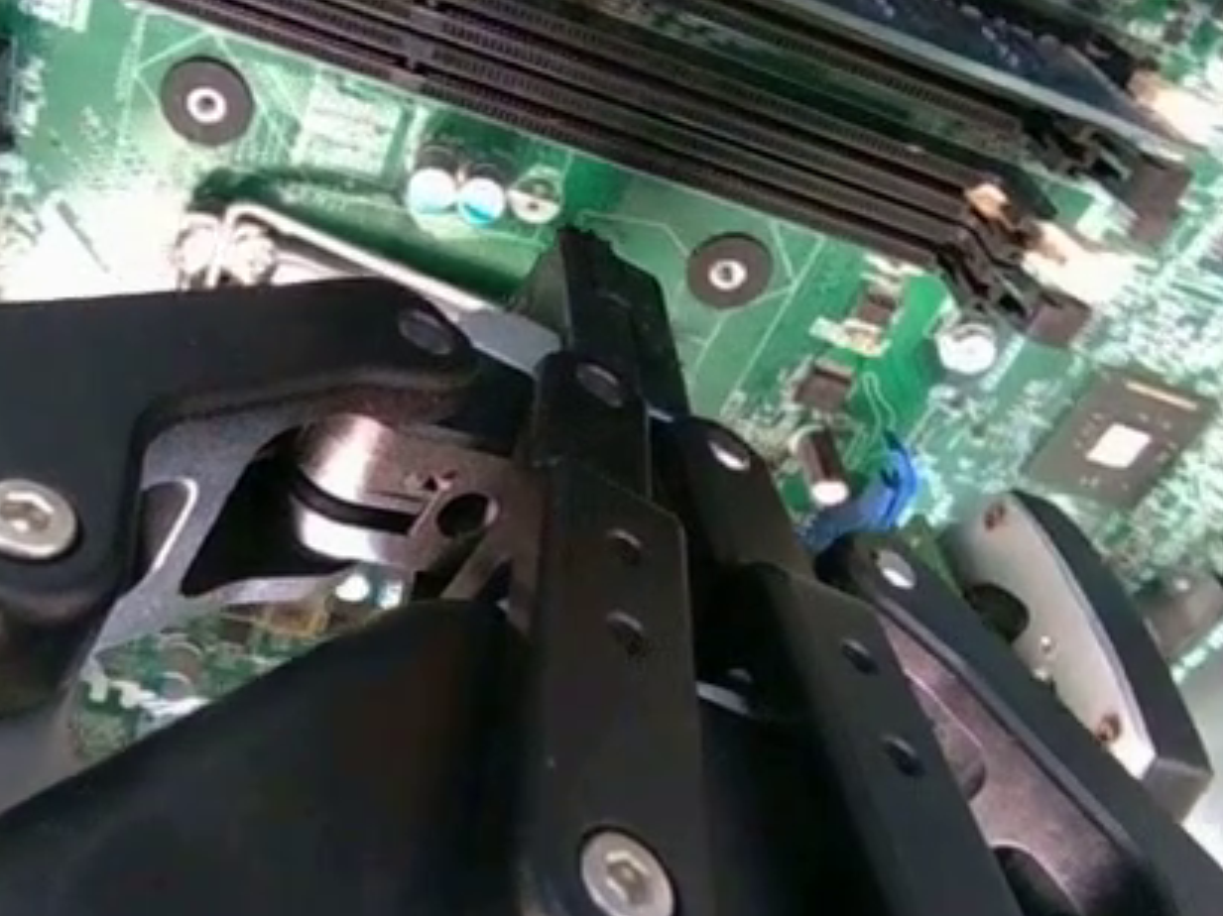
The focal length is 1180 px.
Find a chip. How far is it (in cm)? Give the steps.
Position in the image: (1138, 423)
Endpoints: (1077, 494), (1167, 384)
Span in the image = √((1167 − 1077)² + (494 − 384)²) = 142 px
Physical span ≈ 2.3 cm
Depth = focal length × physical span / span in the image = 1180 × 2.3 / 142 = 19.1 cm
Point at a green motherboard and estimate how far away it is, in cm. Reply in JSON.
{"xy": [111, 188], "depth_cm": 16.2}
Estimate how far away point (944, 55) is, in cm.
11.6
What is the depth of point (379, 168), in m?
0.160
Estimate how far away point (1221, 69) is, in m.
0.150
